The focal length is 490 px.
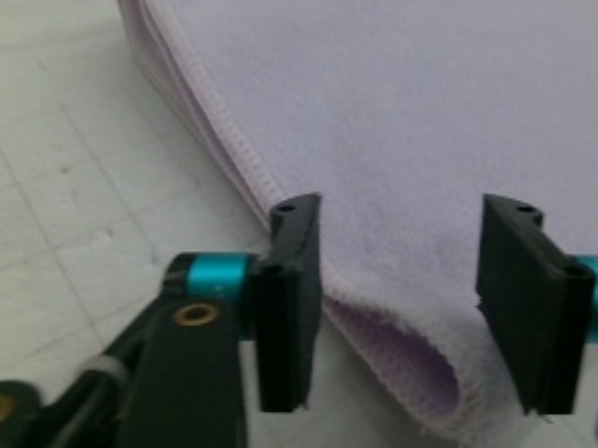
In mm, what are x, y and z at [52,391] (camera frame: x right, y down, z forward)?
(-51, 35, 108)

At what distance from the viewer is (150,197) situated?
0.460ft

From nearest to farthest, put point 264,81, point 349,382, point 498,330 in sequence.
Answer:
1. point 498,330
2. point 349,382
3. point 264,81

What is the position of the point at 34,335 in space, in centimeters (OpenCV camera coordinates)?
(-5.8, 2.4, 11.4)

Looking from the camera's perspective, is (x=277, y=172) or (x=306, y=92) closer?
(x=277, y=172)

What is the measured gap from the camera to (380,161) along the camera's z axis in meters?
0.155

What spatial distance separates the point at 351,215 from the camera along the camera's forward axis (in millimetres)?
134

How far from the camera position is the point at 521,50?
0.663ft

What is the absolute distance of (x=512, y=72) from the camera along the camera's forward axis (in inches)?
7.62

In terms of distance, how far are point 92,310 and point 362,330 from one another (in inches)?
2.55

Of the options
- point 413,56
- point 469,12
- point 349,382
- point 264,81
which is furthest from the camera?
point 469,12

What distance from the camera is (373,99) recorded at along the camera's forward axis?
17.1 centimetres

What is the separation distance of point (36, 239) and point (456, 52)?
163 millimetres

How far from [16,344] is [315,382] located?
0.216 feet

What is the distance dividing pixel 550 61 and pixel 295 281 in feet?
0.625

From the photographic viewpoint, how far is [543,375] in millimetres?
70

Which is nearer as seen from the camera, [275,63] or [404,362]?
[404,362]

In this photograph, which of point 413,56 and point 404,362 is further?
point 413,56

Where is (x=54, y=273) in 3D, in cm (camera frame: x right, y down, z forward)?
(-5.8, 1.2, 12.4)

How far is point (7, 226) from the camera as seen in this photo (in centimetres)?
13.0

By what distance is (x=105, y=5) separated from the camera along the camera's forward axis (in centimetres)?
19.1

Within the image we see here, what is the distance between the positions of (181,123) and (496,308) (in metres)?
0.113

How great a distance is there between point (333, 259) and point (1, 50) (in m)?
0.136
